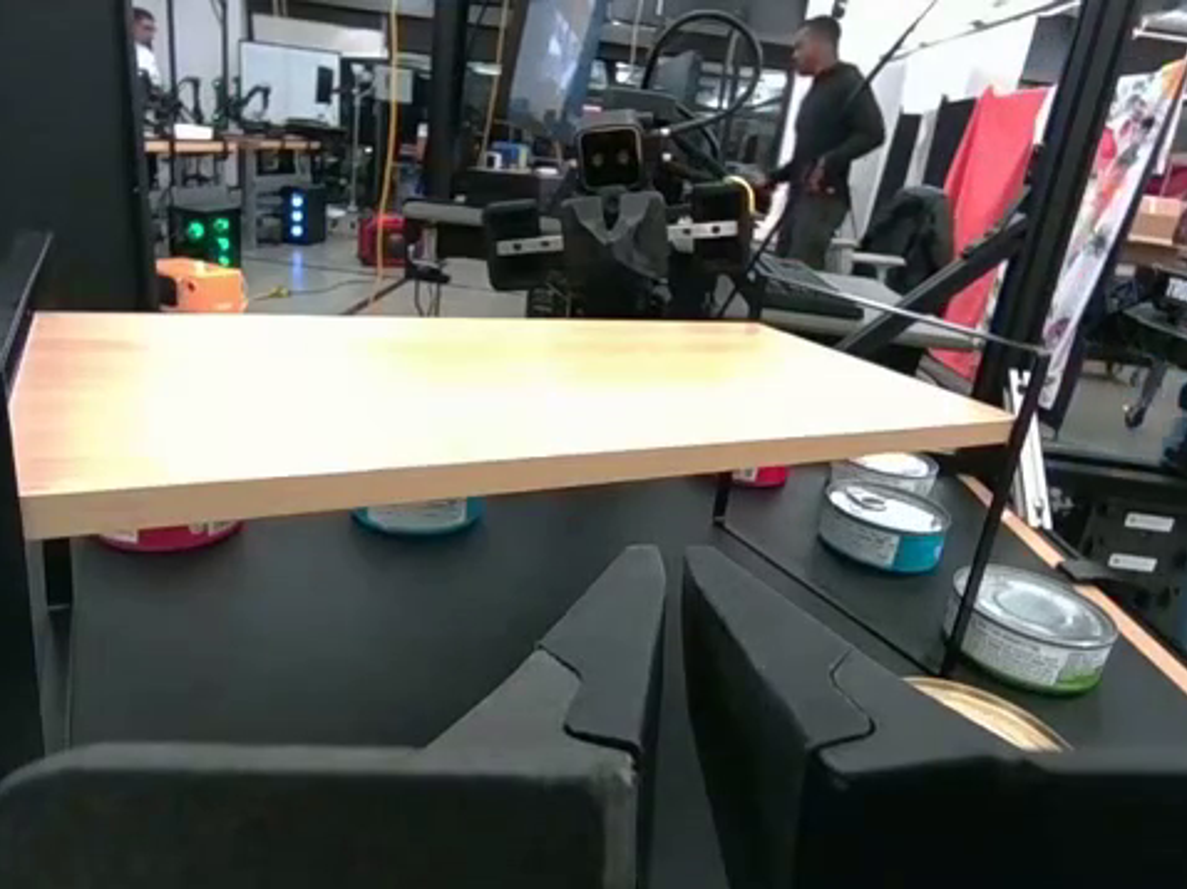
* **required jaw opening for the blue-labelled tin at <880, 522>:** 8.2 cm
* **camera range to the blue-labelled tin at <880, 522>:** 54.2 cm
